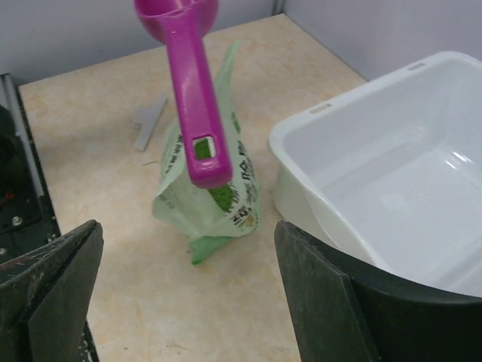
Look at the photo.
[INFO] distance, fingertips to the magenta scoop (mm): 131
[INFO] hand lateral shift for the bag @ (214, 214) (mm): 19 to the right
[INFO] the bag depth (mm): 343
